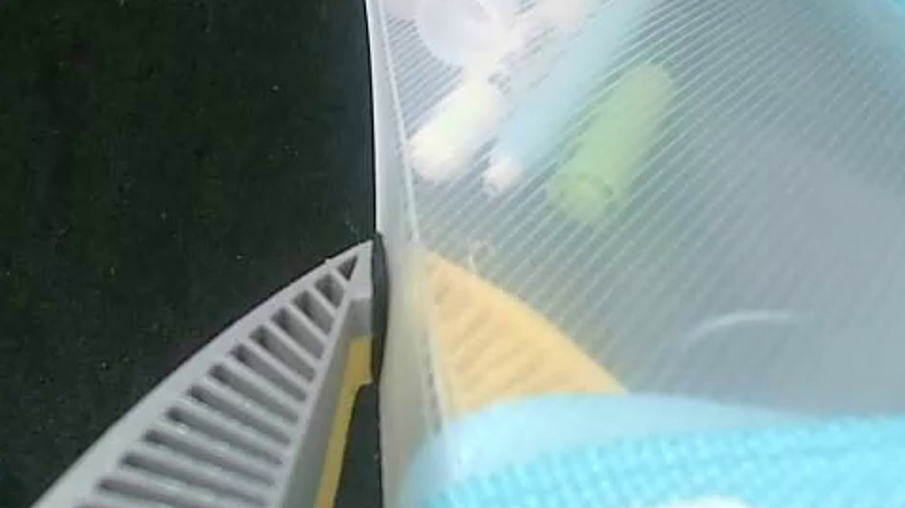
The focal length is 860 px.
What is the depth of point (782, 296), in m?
0.211
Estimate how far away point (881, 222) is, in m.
0.222
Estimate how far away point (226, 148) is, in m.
0.236
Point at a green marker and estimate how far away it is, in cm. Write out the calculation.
Pixel: (591, 184)
Opposite edges: (588, 125), (643, 159)
Span in the image = √((643 − 588)² + (159 − 125)²) = 65 px
Physical span ≈ 1.7 cm
Depth = focal length × physical span / span in the image = 860 × 1.7 / 65 = 22.5 cm
